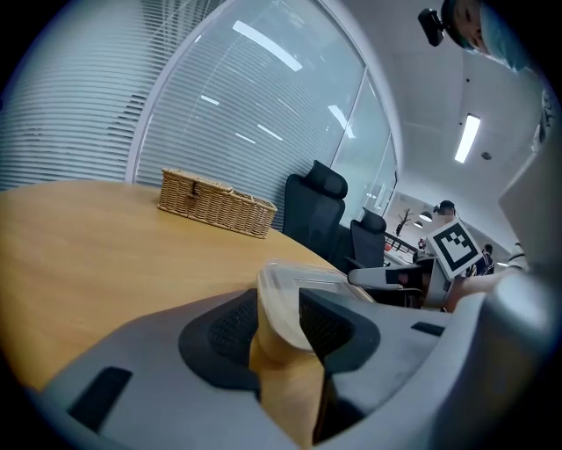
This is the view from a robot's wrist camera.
1. So how far away from us is the basket located at (215, 203) in this picture (inches)? Reply in plain English.
The image puts the basket located at (215, 203) at a depth of 12.1 inches.
2. How far back from the lens is the spot at (357, 184) (inches)? Reply in plain English.
The spot at (357, 184) is at a depth of 53.1 inches.
3. Estimate depth: the spot at (236, 119). In inches, please. Reply in plain English.
The z-distance from the camera to the spot at (236, 119) is 19.4 inches.
4. Determine the distance from the basket located at (215, 203) to the spot at (392, 190). In inches, please. Reply in plain English.
The segment joining the basket located at (215, 203) and the spot at (392, 190) has a length of 155.1 inches.
5. I want the one farther from the camera, the spot at (392, 190) or the spot at (327, 245). Reply in plain English.
Of the spot at (392, 190) and the spot at (327, 245), the one farther from the camera is the spot at (392, 190).
6. camera to the spot at (327, 197) longer than camera to the spot at (391, 284)? Yes or no?
Yes
